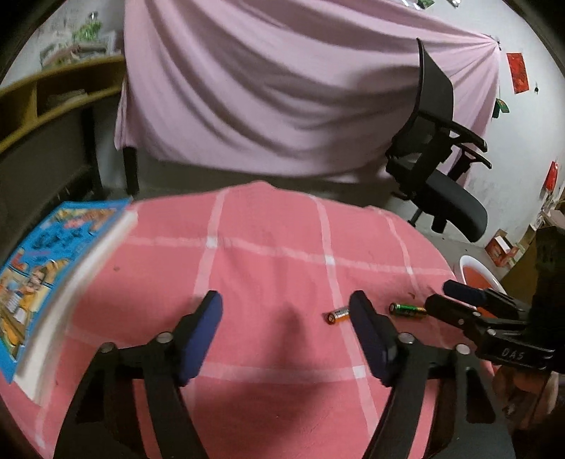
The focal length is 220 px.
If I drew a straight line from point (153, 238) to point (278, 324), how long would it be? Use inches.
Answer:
About 4.9 in
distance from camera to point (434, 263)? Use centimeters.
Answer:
About 23.5 cm
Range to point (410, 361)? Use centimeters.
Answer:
About 5.6 cm
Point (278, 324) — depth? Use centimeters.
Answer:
About 13.1 cm
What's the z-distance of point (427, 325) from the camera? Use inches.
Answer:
About 6.3 in
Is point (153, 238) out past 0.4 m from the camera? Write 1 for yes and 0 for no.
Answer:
0
